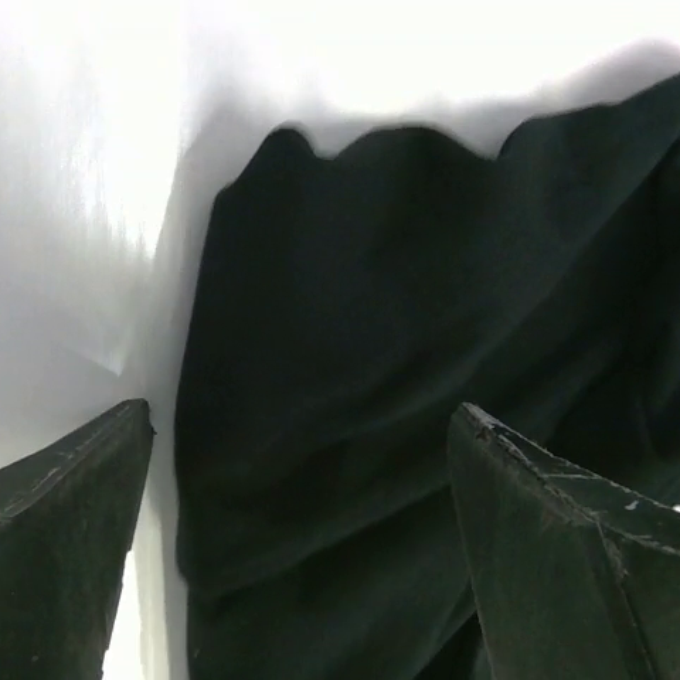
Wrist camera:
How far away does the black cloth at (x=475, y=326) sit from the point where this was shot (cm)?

17.1cm

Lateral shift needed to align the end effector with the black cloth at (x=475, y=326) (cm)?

5.1cm right

